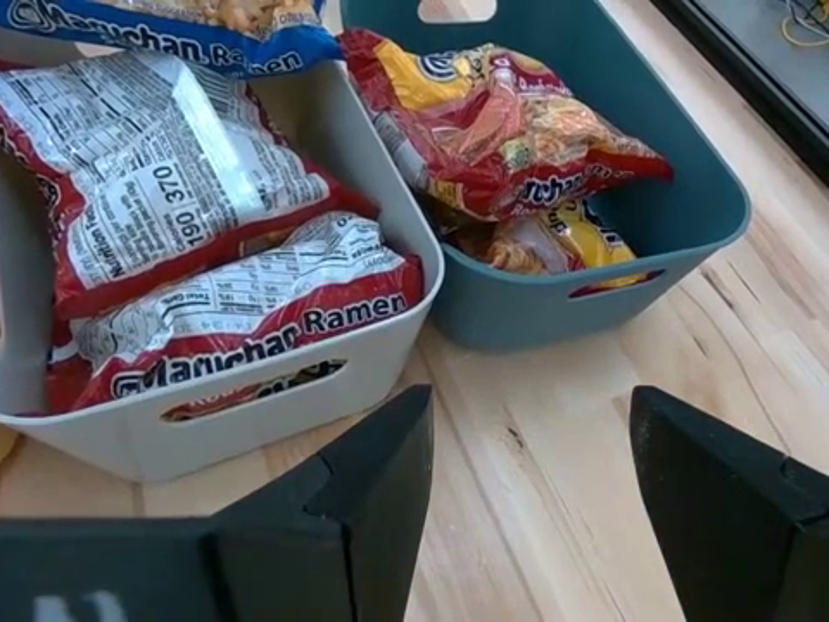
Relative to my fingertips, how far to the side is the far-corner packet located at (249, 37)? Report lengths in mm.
Left by 108 millimetres
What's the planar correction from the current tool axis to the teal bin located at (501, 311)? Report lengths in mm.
Left by 3 millimetres; down by 22 millimetres
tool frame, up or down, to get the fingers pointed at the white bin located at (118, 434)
Down
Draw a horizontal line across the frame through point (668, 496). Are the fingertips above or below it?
Above
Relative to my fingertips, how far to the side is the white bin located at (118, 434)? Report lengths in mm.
Left by 121 millimetres
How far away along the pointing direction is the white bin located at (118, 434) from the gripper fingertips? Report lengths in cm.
5.1 centimetres
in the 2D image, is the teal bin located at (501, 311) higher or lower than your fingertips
Higher
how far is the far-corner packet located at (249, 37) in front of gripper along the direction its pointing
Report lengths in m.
0.165 metres
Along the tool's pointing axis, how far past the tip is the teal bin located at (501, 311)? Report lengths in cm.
11.8 centimetres
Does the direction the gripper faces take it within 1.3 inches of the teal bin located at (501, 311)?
Yes
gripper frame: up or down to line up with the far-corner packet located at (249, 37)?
Up
